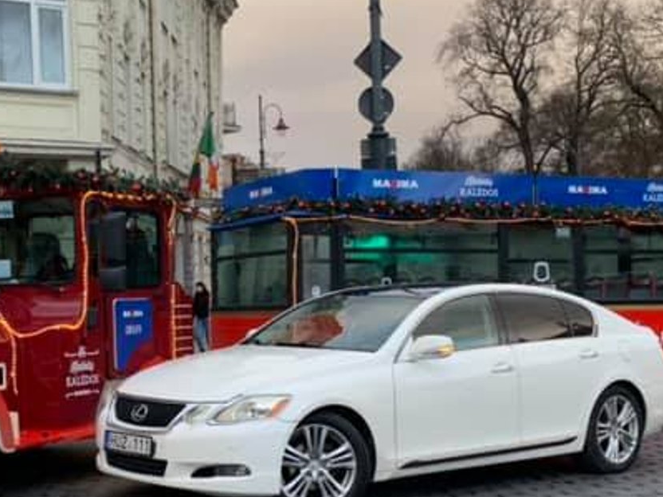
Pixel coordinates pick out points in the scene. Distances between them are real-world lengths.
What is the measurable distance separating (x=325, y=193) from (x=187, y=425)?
539cm

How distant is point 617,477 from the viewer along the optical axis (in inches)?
363

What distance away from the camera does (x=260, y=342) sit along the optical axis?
865 centimetres

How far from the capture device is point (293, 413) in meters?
7.16

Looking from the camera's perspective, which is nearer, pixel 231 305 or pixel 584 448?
pixel 584 448

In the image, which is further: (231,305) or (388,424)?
(231,305)

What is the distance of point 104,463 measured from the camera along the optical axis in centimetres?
763

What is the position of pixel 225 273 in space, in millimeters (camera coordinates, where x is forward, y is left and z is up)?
(13042, 1268, -298)

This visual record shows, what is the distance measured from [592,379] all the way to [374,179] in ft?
13.6

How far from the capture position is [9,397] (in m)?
8.04

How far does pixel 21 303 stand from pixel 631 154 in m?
44.9

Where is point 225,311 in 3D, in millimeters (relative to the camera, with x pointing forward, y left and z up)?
(12886, 1244, -733)

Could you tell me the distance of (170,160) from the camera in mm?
34881

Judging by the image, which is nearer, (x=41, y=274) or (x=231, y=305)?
(x=41, y=274)

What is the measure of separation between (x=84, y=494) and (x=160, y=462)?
1.44 metres

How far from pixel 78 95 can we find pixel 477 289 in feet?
41.6

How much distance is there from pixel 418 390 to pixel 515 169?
53.4m

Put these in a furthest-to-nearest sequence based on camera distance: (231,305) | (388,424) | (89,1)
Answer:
(89,1) → (231,305) → (388,424)

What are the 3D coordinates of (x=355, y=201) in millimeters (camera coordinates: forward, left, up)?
(12294, -244, 504)

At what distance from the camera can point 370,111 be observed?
16398 millimetres

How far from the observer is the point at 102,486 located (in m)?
8.62

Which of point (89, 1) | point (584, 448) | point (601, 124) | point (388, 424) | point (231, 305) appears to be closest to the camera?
point (388, 424)

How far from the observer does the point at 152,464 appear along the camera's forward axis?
725 centimetres
